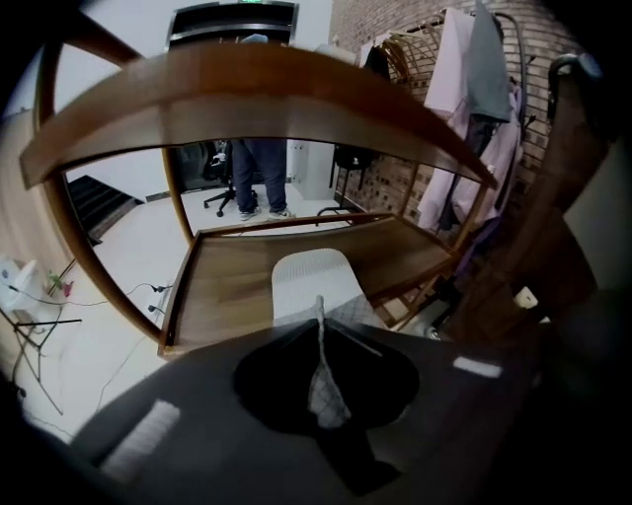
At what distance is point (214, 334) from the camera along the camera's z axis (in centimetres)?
15.3

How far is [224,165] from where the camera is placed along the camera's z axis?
3.758 ft

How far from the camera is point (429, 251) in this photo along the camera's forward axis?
36.2cm

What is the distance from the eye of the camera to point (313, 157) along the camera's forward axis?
1.50m

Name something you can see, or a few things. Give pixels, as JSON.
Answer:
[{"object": "white slipper", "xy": [308, 280]}]

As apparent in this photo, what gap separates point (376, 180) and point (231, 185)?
1509 millimetres

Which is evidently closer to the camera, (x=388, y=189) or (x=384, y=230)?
(x=384, y=230)

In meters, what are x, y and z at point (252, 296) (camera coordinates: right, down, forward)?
(-0.097, 0.070, 0.207)

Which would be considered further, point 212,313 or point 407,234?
point 407,234

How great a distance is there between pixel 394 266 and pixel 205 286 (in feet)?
1.18

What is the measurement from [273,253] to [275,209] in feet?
3.72

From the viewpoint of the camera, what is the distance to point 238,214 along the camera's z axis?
1362 millimetres

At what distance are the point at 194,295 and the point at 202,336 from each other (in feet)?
0.25

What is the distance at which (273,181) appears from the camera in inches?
44.05

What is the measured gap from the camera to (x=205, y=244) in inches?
11.53

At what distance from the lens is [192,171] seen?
5.981ft

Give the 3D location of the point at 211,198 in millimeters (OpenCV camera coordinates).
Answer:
(-1175, -570, 1420)

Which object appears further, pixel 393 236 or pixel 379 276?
pixel 393 236
